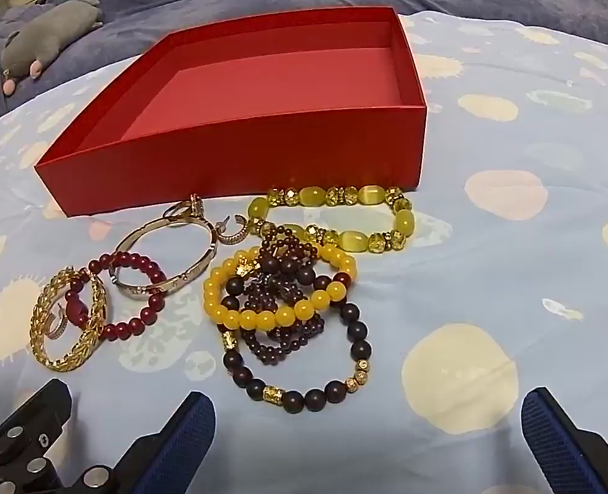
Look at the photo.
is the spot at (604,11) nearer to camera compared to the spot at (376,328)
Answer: nope
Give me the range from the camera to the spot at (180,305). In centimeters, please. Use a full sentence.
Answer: In this image, the depth of the spot at (180,305) is roughly 17.3 cm.
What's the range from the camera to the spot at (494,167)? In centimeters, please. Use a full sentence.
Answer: The camera is separated from the spot at (494,167) by 20.6 cm.
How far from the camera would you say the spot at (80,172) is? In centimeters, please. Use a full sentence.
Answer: The distance between the lens and the spot at (80,172) is 20.7 cm.
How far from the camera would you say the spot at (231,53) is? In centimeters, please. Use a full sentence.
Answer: The distance between the camera and the spot at (231,53) comes out to 37.4 cm.
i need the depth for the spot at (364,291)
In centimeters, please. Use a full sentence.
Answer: Measured from the camera, the spot at (364,291) is 16.2 cm away.
